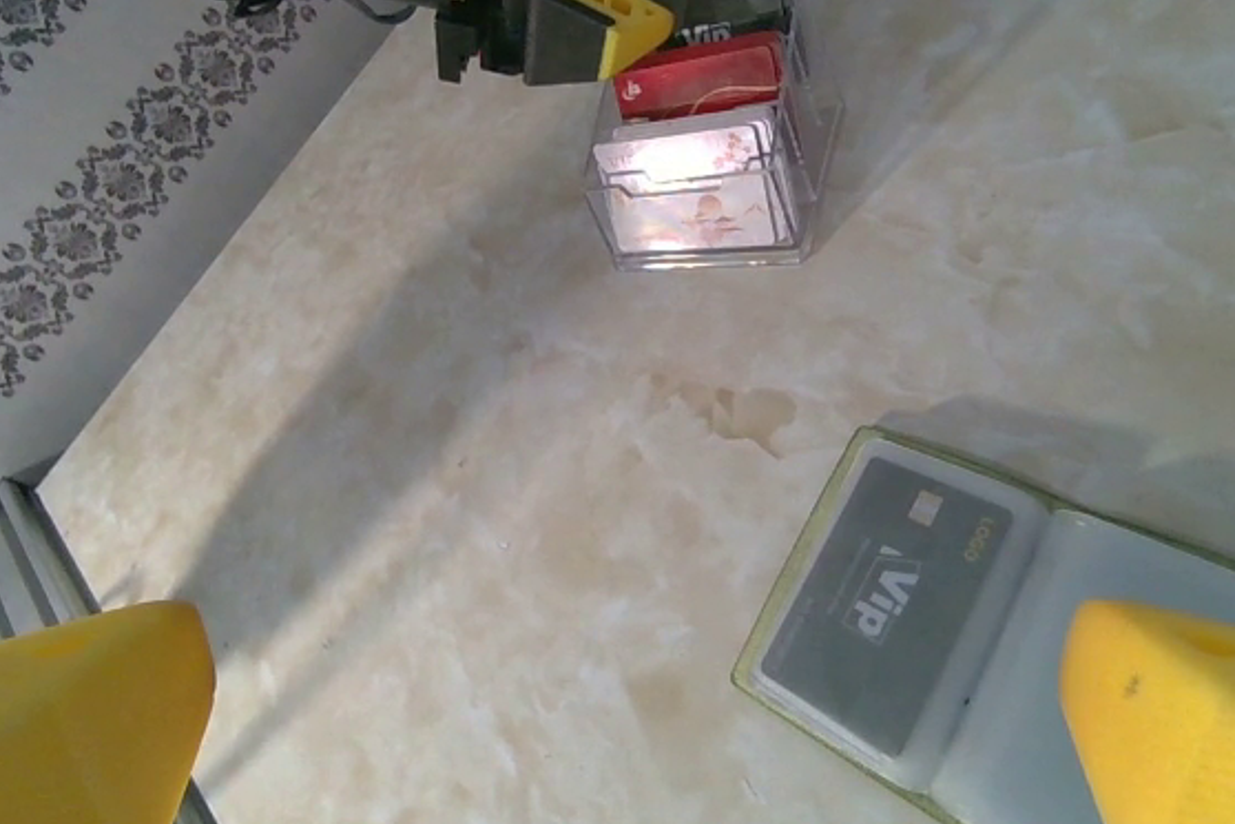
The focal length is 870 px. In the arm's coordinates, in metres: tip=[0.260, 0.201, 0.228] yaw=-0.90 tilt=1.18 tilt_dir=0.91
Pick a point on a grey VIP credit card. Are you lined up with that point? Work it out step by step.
Grey VIP credit card: pixel (890, 603)
Going straight down, the gripper lands: below the picture
Offset right in the picture ≈ -0.022 m
Offset up in the picture ≈ 0.071 m
Picture right, in the arm's axes = (cos(yaw), sin(yaw)) = (cos(-0.90), sin(-0.90)) = (0.622, -0.783)
Picture up, in the arm's axes = (-sin(yaw), cos(yaw)) = (0.783, 0.622)
Move = offset right * picture right + offset up * picture up = -0.022 * (0.622, -0.783) + 0.071 * (0.783, 0.622) = (0.042, 0.061) m
New position = tip + move = (0.260, 0.201) + (0.042, 0.061) = (0.302, 0.262) m
Length of the move = sqrt(0.042^2 + 0.061^2) = 0.074 m
Lined up (within 0.02 m)? 0.074 >= 0.02, so no
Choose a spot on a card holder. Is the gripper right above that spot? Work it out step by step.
Card holder: pixel (1008, 685)
Going straight down, the gripper lands: below the picture
Offset right in the picture ≈ 0.008 m
Offset up in the picture ≈ 0.041 m
Picture right, in the arm's axes = (cos(yaw), sin(yaw)) = (cos(-0.90), sin(-0.90)) = (0.622, -0.783)
Picture up, in the arm's axes = (-sin(yaw), cos(yaw)) = (0.783, 0.622)
Move = offset right * picture right + offset up * picture up = 0.008 * (0.622, -0.783) + 0.041 * (0.783, 0.622) = (0.037, 0.019) m
New position = tip + move = (0.260, 0.201) + (0.037, 0.019) = (0.297, 0.220) m
Length of the move = sqrt(0.037^2 + 0.019^2) = 0.042 m
Lined up (within 0.02 m)? 0.042 >= 0.02, so no
